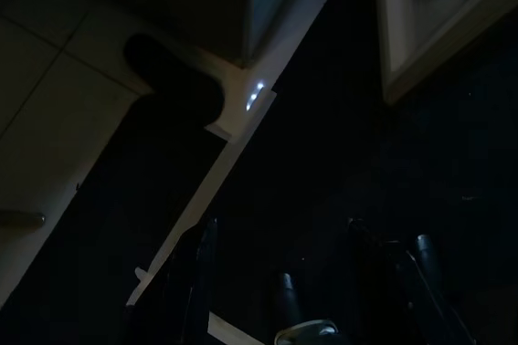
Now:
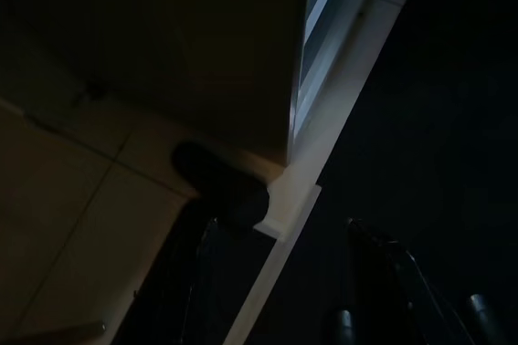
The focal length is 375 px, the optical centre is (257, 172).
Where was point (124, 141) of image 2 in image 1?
[73, 30]
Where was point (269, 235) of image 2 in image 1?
[220, 137]
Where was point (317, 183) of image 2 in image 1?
[272, 90]
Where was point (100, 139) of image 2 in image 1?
[47, 26]
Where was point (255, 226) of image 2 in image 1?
[206, 127]
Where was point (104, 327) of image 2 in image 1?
[44, 218]
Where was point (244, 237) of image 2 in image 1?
[195, 137]
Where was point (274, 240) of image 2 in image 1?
[225, 142]
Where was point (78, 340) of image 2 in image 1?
[14, 222]
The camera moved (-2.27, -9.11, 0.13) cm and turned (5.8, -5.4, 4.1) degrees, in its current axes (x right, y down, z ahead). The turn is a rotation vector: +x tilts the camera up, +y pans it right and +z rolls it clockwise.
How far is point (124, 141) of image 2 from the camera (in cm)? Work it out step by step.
Match in image 1: (73, 30)
Lens distortion: small
Without the rotation = (73, 30) rotated by (-5.8, 5.4, -4.1) degrees = (112, 88)
Parallax in y = 88 - 141 = -53 px
Pixels from centre = 88 - 172 = -84 px
Depth = (focal length × move down - pixels from centre × move ahead) / parallax = (375 × (-9.11) - (-84) × 0.13) / (-53) = (-3416.25 - (-10.92)) / (-53) = -3405.33 / (-53) = 64.3 cm
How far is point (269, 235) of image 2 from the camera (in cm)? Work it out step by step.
Match in image 1: (220, 137)
Lens distortion: small
Without the rotation = (220, 137) rotated by (-5.8, 5.4, -4.1) degrees = (255, 177)
Parallax in y = 177 - 235 = -58 px
Pixels from centre = 177 - 172 = 5 px
Depth = (focal length × move down - pixels from centre × move ahead) / parallax = (375 × (-9.11) - 5 × 0.13) / (-58) = (-3416.25 - 0.65) / (-58) = -3416.9 / (-58) = 58.9 cm
